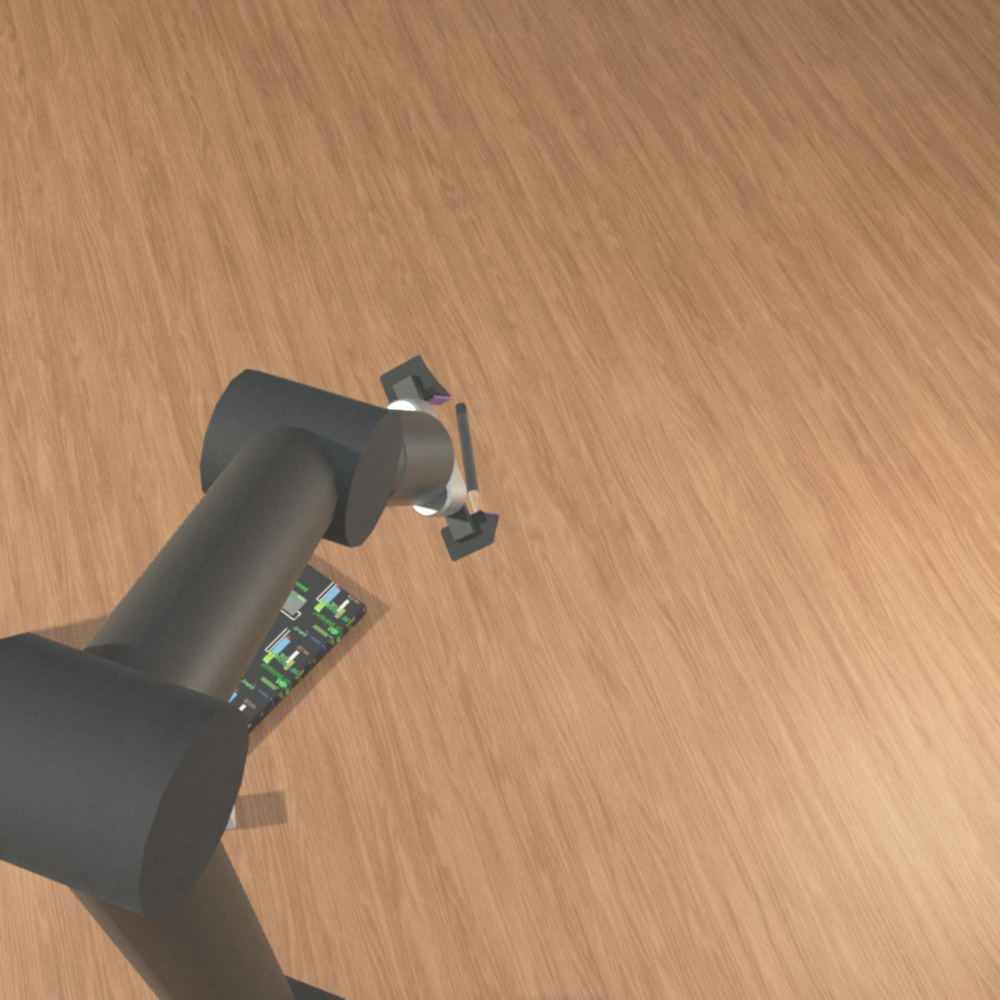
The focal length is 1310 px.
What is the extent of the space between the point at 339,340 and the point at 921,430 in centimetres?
68.5

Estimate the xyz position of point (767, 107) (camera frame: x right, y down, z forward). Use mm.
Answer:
(371, -544, 1821)

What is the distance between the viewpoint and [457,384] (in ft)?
5.02

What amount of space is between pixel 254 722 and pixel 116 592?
0.22 metres

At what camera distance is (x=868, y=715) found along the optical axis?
129.4cm

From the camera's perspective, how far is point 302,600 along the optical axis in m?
1.34

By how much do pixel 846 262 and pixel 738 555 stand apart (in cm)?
47.4

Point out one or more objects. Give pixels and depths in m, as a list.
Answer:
- pencil (467, 454): 1.073 m

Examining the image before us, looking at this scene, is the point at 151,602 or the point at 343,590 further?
the point at 343,590

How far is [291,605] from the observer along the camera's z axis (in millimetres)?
1338

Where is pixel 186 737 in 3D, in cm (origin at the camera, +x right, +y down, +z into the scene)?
(-12.5, 9.5, 52.5)

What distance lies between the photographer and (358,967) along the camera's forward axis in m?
1.15

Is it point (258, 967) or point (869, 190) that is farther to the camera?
point (869, 190)

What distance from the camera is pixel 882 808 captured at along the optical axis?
4.064ft

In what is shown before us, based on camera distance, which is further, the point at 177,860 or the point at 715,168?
the point at 715,168

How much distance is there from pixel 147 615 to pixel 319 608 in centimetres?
72.7

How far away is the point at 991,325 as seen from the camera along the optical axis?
159.2 centimetres

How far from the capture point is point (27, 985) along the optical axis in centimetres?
113.7
